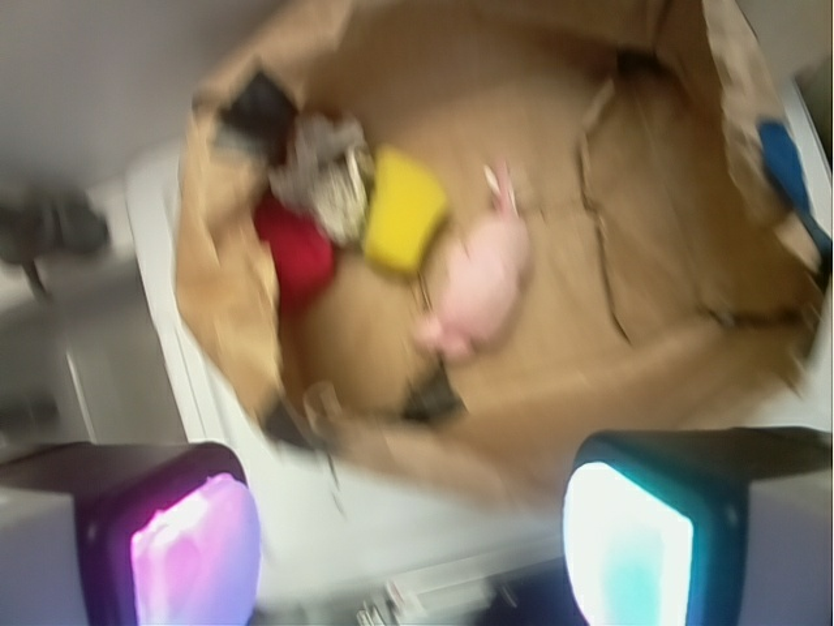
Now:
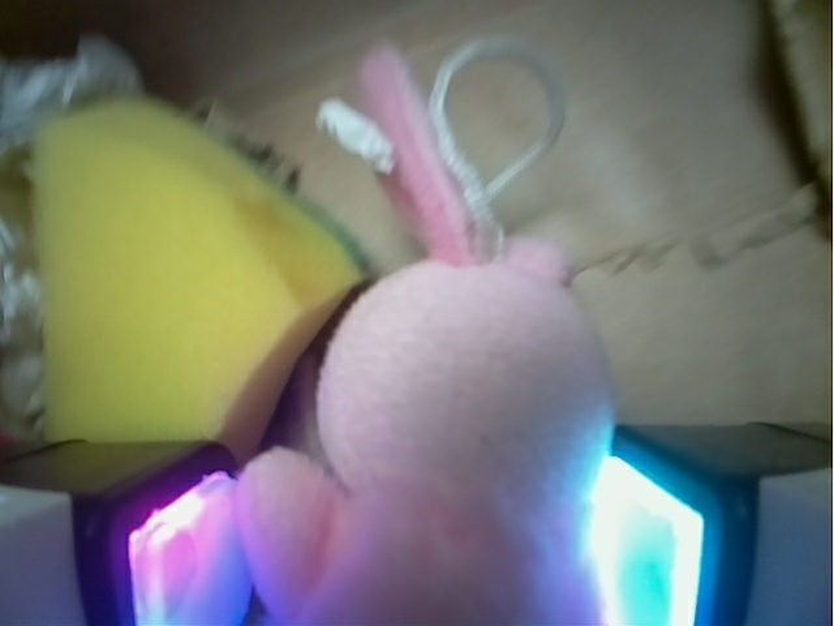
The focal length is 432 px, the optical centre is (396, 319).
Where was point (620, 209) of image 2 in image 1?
[517, 198]
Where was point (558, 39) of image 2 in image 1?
[506, 131]
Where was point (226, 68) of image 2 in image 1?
[381, 127]
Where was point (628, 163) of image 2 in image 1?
[522, 182]
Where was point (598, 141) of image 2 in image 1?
[514, 173]
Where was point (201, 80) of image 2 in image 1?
[372, 131]
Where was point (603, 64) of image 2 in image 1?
[521, 143]
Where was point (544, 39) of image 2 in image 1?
[501, 130]
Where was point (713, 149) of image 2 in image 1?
[553, 180]
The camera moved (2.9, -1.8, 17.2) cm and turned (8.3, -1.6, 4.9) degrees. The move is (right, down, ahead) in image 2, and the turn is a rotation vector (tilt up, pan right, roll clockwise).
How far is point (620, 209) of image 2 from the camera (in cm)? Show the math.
Same point in image 1: (517, 198)
Lens distortion: small
Without the rotation = (517, 198) rotated by (-8.3, 1.6, -4.9) degrees = (518, 253)
Parallax in x = 518 - 620 = -102 px
Pixels from centre = 518 - 396 = 122 px
Depth = (focal length * move right - pixels from centre * move ahead) / parallax = (432 * 2.9 - 122 * 17.2) / (-102) = (1252.8 - 2098.4) / (-102) = -845.6 / (-102) = 8.3 cm
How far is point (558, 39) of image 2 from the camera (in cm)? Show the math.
Same point in image 1: (506, 131)
Lens distortion: too large to triangulate
Depth by eye: about 8.9 cm
